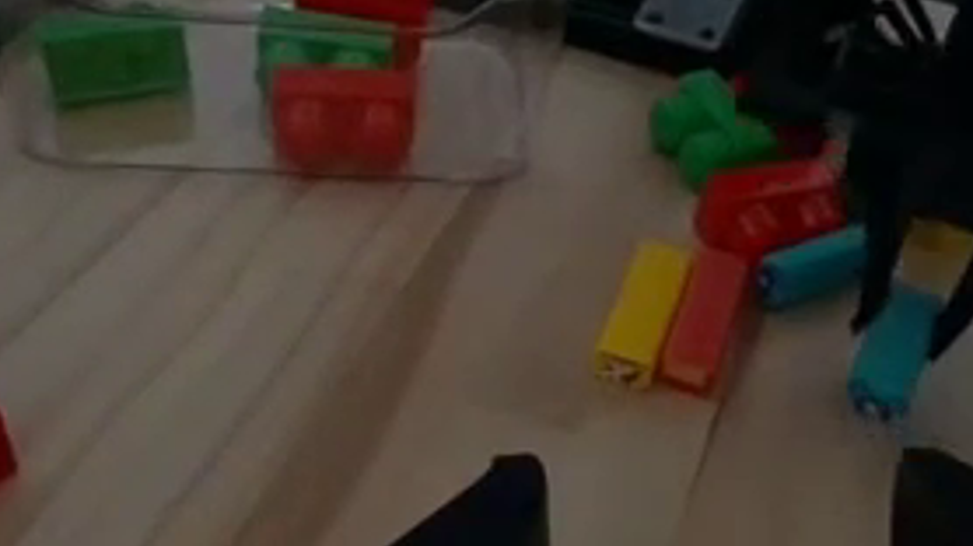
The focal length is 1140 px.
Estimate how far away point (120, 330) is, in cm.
43.5
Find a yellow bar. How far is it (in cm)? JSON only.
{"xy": [642, 309], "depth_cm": 47.0}
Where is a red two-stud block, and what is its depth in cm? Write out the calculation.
Pixel: (768, 208)
Edges: (760, 167), (776, 250)
Size in pixels = √((776 − 760)² + (250 − 167)²) = 85 px
Actual size ≈ 4.0 cm
Distance = focal length × actual size ÷ size in pixels = 1140 × 4.0 ÷ 85 = 53.6 cm
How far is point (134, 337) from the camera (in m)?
0.433
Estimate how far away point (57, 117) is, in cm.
51.8
